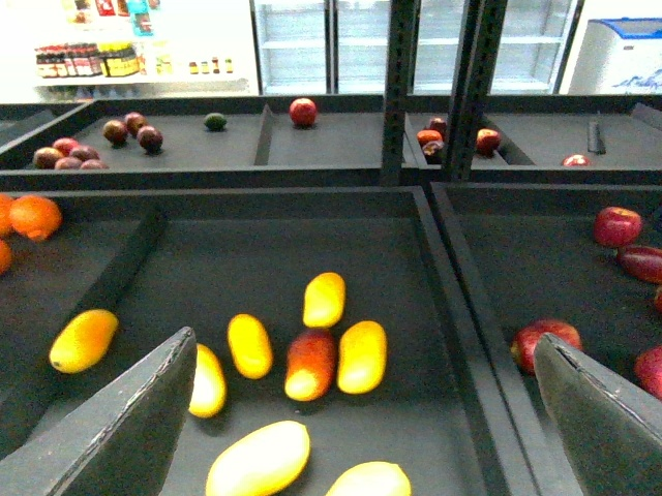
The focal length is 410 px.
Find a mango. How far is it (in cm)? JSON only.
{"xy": [267, 459], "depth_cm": 44.4}
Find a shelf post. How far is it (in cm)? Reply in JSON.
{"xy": [483, 16], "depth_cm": 74.7}
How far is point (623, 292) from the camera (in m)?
0.735
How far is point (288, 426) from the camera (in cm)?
48.7
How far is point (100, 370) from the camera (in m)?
0.605
